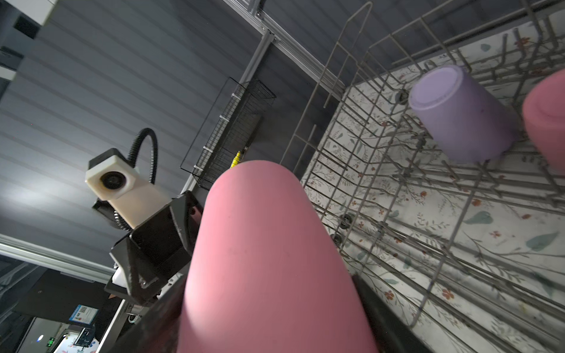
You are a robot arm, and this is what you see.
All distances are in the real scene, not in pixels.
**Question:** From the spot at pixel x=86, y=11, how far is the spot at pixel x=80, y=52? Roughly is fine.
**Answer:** About 114 millimetres

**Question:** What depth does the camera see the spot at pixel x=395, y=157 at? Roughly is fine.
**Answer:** About 490 millimetres

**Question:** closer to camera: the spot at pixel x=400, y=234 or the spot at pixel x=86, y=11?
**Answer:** The spot at pixel x=400, y=234

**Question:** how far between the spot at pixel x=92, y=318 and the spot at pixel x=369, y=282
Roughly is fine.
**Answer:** About 958 millimetres

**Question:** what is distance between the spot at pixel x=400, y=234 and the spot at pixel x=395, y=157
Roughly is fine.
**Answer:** About 177 millimetres

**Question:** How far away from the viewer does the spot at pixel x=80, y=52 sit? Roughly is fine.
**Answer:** About 566 millimetres

